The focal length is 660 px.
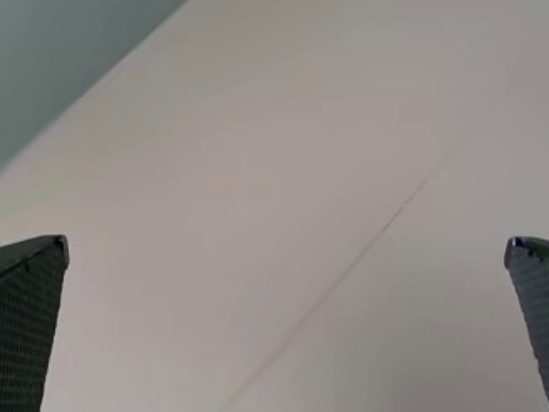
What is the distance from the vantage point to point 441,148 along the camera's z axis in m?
0.44

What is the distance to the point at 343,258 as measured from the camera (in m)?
0.42

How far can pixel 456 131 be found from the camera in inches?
17.53

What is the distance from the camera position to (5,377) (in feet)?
0.24

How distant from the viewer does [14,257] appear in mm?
82

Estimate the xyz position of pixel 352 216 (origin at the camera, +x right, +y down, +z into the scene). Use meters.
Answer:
(0.049, 0.007, 0.435)

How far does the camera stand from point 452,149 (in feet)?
1.43

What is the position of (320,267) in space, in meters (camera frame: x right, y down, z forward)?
(0.028, 0.038, 0.420)

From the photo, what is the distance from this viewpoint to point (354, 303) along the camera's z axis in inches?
15.27

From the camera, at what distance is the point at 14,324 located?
77mm

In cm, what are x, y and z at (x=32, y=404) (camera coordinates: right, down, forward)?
(-3.2, 2.6, 8.5)

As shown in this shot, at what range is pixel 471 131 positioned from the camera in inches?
17.34
